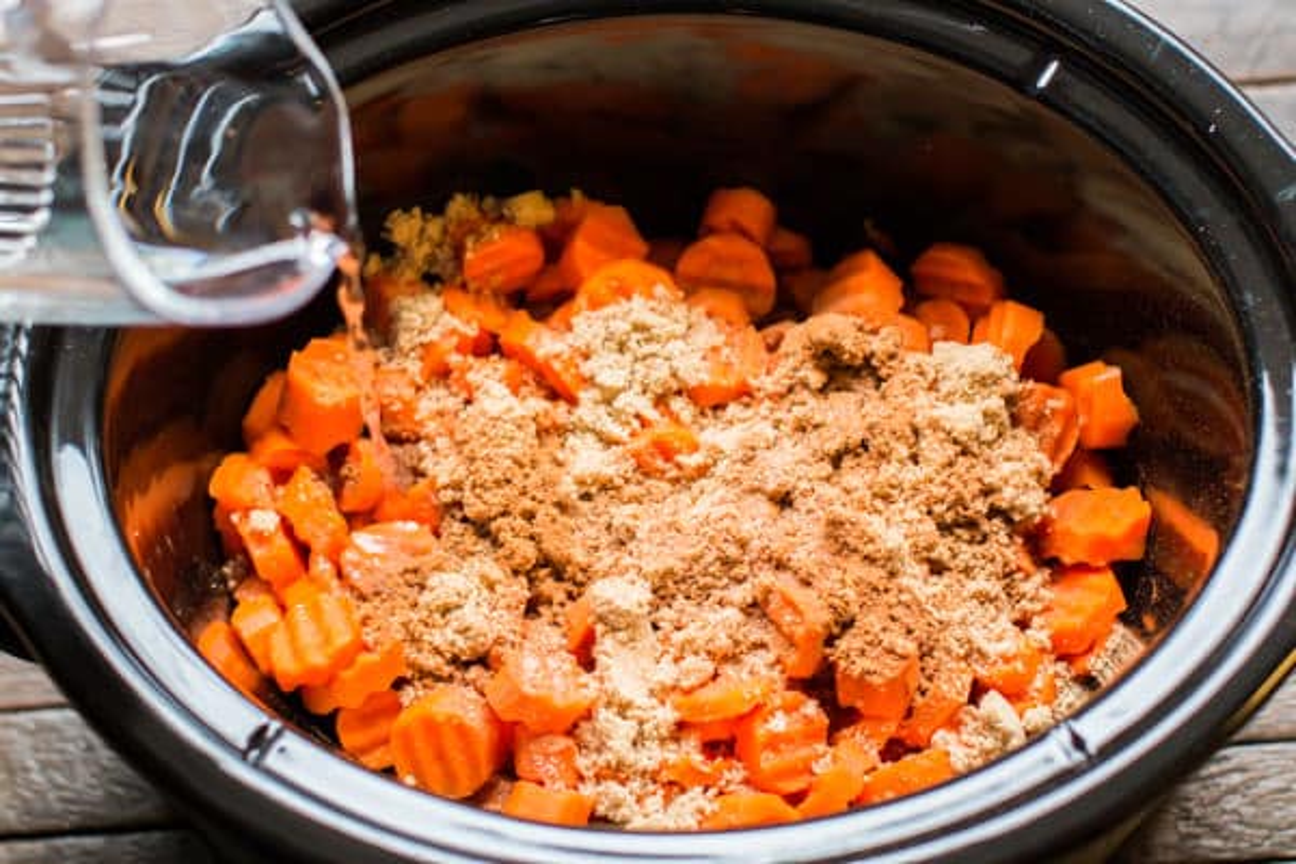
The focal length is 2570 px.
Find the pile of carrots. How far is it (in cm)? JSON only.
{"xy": [543, 681], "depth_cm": 62.6}
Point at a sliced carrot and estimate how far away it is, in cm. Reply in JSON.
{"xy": [320, 396], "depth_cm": 66.7}
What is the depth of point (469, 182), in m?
0.72
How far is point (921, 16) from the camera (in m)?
0.66
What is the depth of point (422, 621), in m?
0.64
